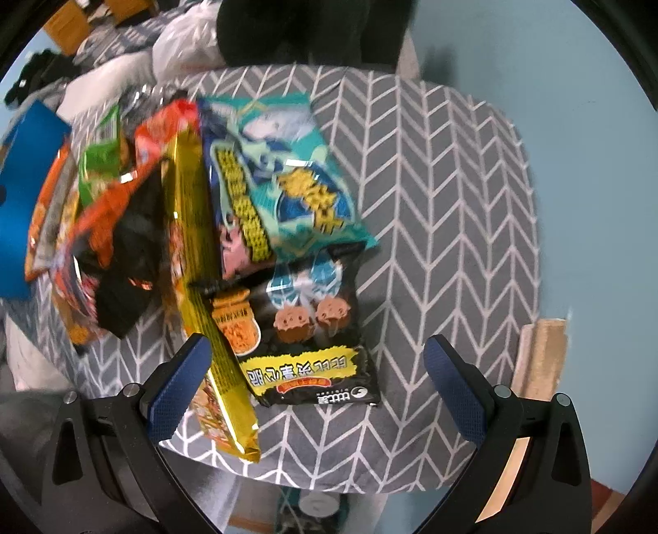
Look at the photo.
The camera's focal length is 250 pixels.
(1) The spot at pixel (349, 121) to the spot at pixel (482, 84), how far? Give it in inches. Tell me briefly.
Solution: Around 10.3 inches.
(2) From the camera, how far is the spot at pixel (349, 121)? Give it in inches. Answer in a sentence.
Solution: I'd say 7.6 inches.
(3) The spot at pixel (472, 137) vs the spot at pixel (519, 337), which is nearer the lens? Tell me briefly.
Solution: Looks like the spot at pixel (519, 337).
